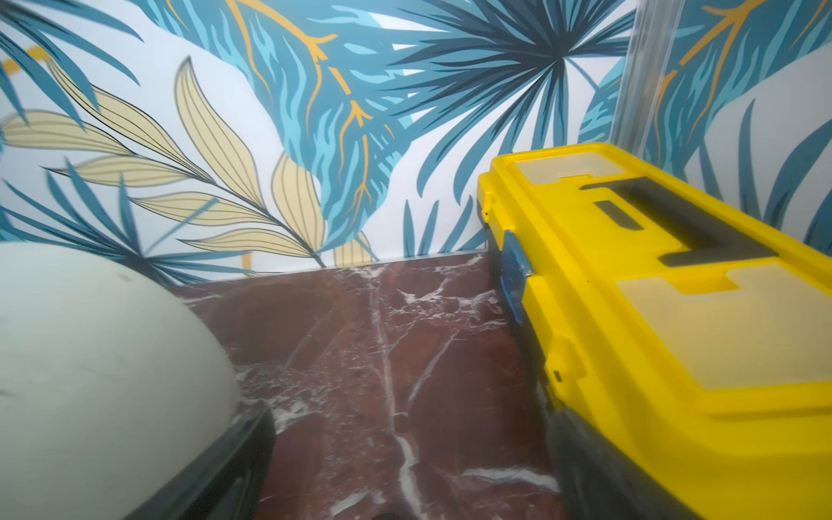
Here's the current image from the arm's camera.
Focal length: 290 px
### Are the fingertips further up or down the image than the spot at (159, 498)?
up

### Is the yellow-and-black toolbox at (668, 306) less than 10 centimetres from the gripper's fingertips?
no

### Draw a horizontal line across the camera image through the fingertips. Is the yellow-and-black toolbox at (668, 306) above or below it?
above

